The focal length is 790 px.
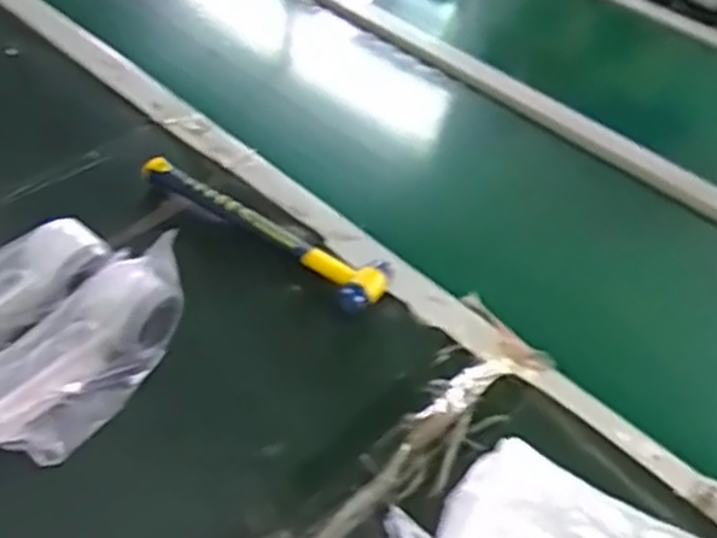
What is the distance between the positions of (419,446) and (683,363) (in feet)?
2.09

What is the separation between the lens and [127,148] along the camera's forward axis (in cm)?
76.1

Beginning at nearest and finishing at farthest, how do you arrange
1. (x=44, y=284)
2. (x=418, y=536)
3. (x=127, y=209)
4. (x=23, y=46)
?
(x=418, y=536) → (x=44, y=284) → (x=127, y=209) → (x=23, y=46)

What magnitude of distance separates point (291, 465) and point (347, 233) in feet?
0.80

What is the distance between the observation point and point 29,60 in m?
0.83

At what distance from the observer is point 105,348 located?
54.0cm

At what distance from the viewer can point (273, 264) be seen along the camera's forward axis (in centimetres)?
66.4

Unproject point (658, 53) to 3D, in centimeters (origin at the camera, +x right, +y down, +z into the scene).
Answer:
(56.2, -40.9, 155.4)

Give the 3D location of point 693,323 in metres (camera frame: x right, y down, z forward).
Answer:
(0.420, 0.068, 1.060)

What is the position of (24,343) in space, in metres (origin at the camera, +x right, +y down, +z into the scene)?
(-0.226, 0.051, 0.521)

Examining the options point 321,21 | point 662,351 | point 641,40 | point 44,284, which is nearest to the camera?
point 44,284

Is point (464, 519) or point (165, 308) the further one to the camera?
point (165, 308)

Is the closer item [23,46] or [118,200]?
[118,200]

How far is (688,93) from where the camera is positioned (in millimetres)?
1598

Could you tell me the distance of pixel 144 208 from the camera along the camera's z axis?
0.71 meters

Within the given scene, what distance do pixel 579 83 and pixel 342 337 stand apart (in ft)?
4.09

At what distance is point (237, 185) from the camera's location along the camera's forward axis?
0.75m

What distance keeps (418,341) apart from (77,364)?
0.857ft

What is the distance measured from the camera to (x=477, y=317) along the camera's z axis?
673 millimetres

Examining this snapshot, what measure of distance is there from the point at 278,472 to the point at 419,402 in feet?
0.40

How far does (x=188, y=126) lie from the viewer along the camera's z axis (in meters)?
0.79

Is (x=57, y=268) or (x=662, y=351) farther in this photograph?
(x=662, y=351)

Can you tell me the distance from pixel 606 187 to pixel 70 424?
763mm
